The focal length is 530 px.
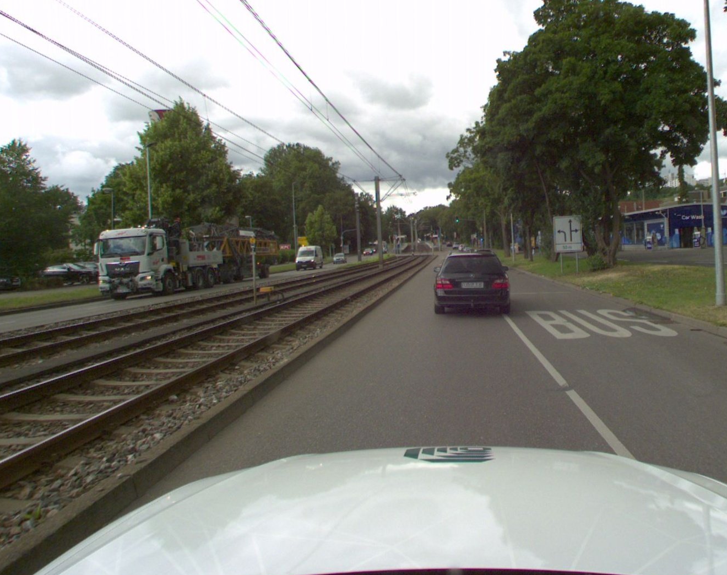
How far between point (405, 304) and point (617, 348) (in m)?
8.05

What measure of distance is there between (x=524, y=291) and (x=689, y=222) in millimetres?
40223

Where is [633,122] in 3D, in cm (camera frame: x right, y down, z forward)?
(1087, -649, 1968)

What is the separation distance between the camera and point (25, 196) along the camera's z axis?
102 feet

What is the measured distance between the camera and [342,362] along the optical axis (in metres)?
7.50

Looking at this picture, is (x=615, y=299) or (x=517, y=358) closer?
(x=517, y=358)

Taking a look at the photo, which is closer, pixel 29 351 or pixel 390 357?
pixel 390 357

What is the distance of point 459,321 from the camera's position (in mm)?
11307

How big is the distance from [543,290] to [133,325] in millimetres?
12419

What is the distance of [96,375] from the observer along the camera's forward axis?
7371 millimetres

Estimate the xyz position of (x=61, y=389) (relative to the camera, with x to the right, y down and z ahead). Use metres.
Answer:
(-3.30, 1.10, 6.68)

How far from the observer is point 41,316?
19.2m

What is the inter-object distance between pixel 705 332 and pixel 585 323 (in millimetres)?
2235

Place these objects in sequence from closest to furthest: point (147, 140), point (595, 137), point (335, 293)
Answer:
point (335, 293) → point (595, 137) → point (147, 140)

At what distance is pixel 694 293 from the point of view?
39.3 feet

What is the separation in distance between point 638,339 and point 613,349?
39.0 inches

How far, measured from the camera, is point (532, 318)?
1113 cm

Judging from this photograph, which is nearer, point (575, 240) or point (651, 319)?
point (651, 319)

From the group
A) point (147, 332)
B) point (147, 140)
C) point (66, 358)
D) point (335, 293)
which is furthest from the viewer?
point (147, 140)

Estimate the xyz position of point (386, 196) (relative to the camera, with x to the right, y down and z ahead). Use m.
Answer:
(2.16, -7.41, 43.71)

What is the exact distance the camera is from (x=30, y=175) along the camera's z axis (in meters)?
31.5

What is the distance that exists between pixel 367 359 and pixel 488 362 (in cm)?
171

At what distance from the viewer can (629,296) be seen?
522 inches
